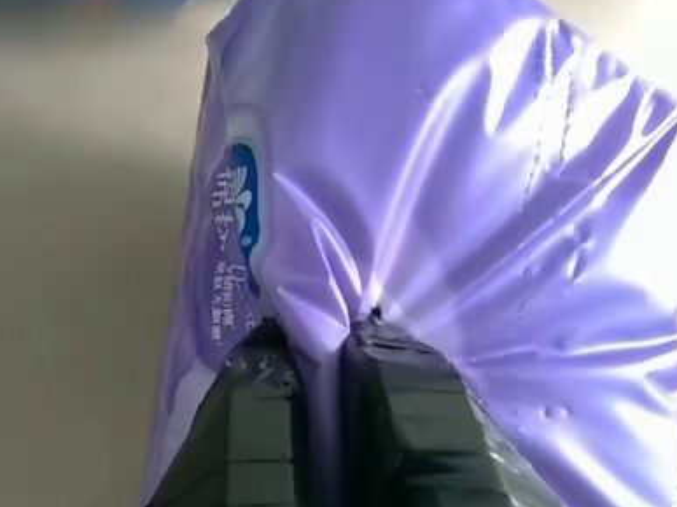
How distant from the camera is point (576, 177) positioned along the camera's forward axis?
13.1cm

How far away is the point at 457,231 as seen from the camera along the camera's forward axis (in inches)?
4.54

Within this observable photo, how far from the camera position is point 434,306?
0.110 metres

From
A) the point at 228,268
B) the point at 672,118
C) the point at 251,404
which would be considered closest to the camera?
the point at 251,404

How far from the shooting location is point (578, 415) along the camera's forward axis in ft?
0.392

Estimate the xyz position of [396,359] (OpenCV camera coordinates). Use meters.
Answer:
(0.006, 0.012, 0.077)

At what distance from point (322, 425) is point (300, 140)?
45 mm

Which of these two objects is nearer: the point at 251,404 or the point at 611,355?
the point at 251,404

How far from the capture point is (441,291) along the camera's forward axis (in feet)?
0.366

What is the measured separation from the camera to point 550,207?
4.99 inches

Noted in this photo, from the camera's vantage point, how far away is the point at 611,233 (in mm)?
133

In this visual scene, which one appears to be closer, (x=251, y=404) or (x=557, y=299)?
(x=251, y=404)

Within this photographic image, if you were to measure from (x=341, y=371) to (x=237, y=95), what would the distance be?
59 mm

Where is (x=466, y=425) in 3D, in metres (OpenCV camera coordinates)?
(0.012, 0.017, 0.068)

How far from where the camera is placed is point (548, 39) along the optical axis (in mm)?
136

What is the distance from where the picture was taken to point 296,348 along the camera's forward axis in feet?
0.267

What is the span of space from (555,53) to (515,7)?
1.2 centimetres

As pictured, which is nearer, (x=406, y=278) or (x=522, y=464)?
(x=522, y=464)

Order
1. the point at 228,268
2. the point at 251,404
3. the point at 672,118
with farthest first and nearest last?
the point at 672,118 > the point at 228,268 > the point at 251,404

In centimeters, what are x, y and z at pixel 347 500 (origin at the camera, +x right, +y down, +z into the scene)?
(0.1, 2.7, 7.4)

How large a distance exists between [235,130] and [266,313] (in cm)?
3.9

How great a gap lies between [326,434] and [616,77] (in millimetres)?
106
